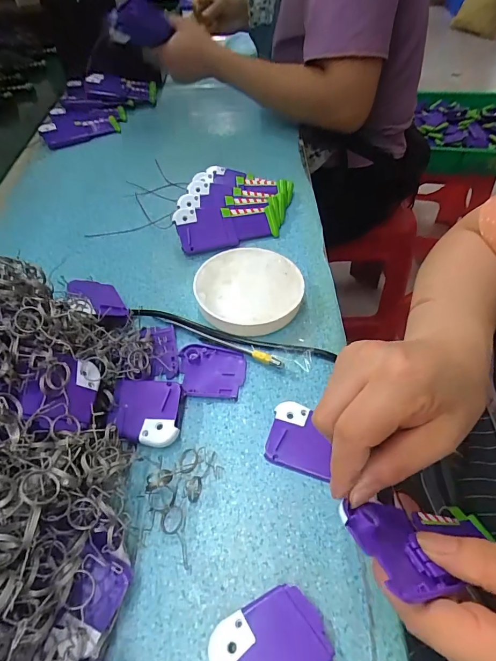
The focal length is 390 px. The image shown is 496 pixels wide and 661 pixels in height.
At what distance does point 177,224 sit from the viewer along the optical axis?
1.434 ft

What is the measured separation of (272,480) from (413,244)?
800mm

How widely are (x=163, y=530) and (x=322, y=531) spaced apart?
111mm

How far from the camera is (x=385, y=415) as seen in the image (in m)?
0.189

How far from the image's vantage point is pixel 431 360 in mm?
198

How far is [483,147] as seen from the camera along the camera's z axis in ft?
3.465

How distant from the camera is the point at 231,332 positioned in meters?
0.368

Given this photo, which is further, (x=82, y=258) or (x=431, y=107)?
(x=431, y=107)

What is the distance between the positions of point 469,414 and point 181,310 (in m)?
0.272

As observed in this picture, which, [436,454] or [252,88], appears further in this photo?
[252,88]

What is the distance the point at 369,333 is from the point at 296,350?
2.418 feet

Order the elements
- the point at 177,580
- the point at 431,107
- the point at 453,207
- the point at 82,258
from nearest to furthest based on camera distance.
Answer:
the point at 177,580 < the point at 82,258 < the point at 431,107 < the point at 453,207

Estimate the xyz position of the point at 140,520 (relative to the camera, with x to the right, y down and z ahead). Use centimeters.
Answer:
(-7.6, 13.5, 27.3)

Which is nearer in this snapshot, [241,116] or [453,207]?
[241,116]

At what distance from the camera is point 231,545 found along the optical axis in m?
0.264

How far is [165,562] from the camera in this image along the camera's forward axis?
25.9 centimetres

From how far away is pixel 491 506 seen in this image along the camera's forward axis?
11.13 inches

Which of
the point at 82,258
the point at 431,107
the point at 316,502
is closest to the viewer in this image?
the point at 316,502

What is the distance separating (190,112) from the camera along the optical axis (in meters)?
0.698

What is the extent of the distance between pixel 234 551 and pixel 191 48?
26.78 inches

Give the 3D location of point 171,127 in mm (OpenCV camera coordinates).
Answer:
(-136, -360, 685)

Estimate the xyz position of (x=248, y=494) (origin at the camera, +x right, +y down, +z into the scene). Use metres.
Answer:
(0.000, 0.122, 0.285)

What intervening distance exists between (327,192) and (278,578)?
2.336 feet
